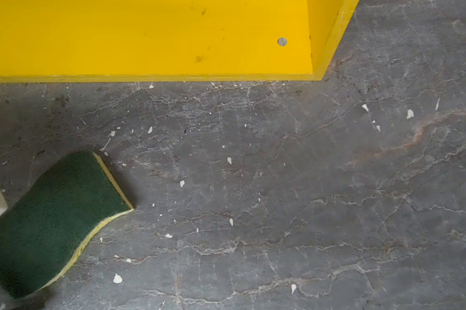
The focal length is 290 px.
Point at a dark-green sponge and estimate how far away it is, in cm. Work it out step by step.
Pixel: (37, 239)
Endpoints: (25, 194), (80, 253)
Apparent size = √((80 - 25)² + (253 - 194)²) = 81 px
Actual size ≈ 7.5 cm
Distance from the camera = focal length × actual size / apparent size = 290 × 7.5 / 81 = 26.9 cm
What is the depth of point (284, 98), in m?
0.30
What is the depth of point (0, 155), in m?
0.28
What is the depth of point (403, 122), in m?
0.30
